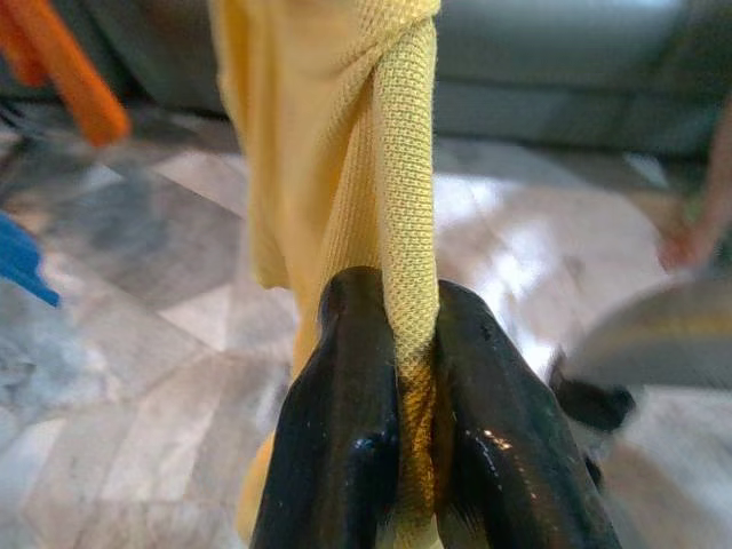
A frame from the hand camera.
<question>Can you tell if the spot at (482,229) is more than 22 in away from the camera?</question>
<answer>yes</answer>
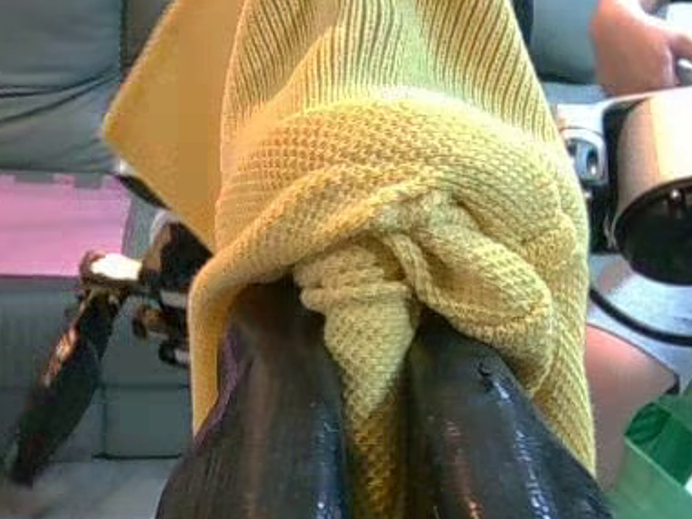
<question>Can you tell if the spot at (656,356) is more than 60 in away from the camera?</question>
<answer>no</answer>
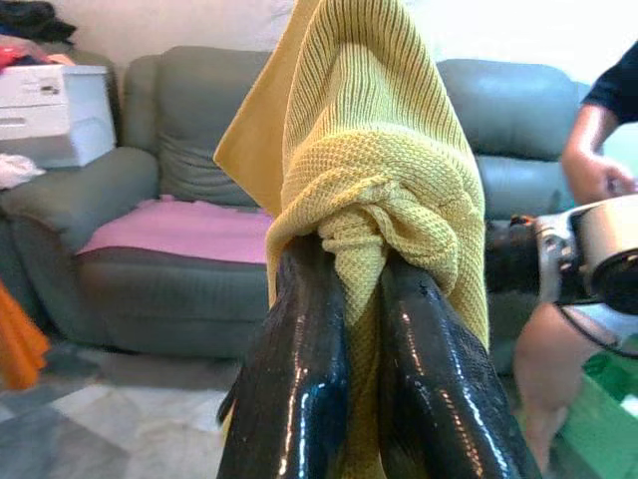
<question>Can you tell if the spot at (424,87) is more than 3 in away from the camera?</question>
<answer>yes</answer>
